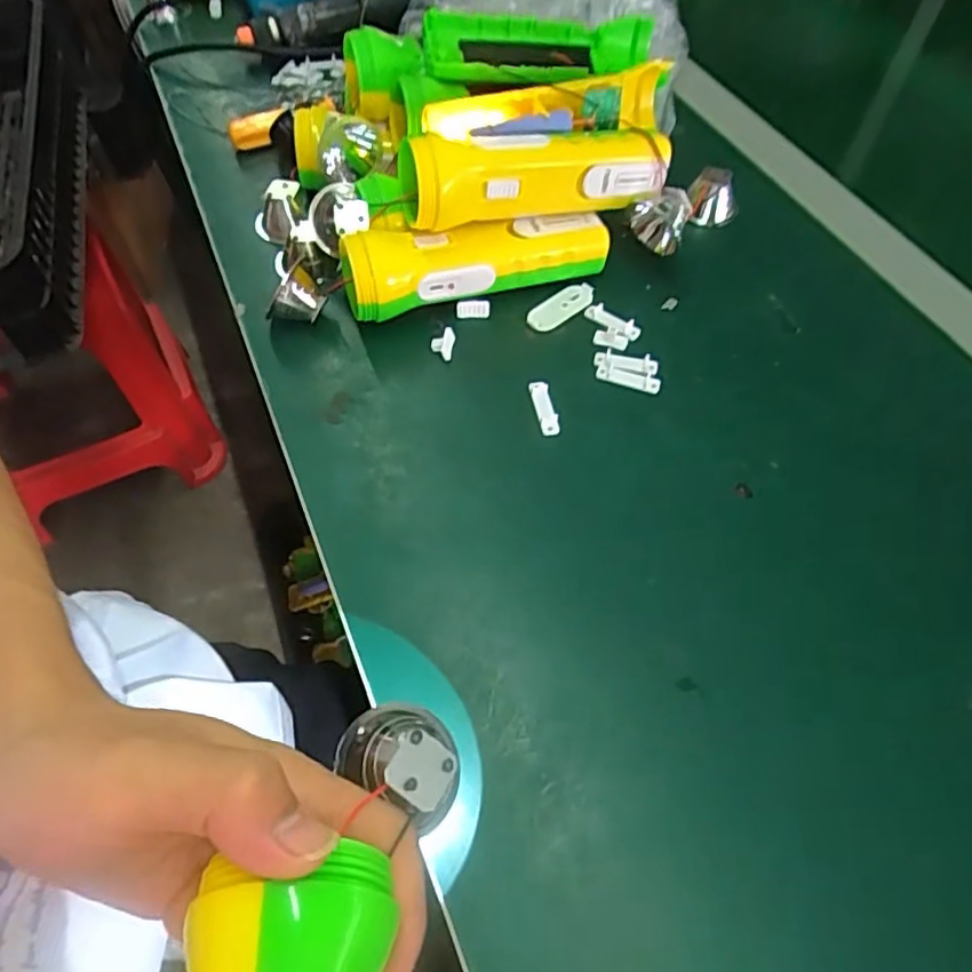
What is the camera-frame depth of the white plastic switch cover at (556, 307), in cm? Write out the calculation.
Edge pixels: (530, 327), (592, 286)
True size across the view: about 4.7 cm
Size in pixels = sqrt((592 - 530)^2 + (327 - 286)^2) = 74 px
Focal length: about 680 px
Depth = focal length * true size / size in pixels = 680 * 4.7 / 74 = 43.2 cm
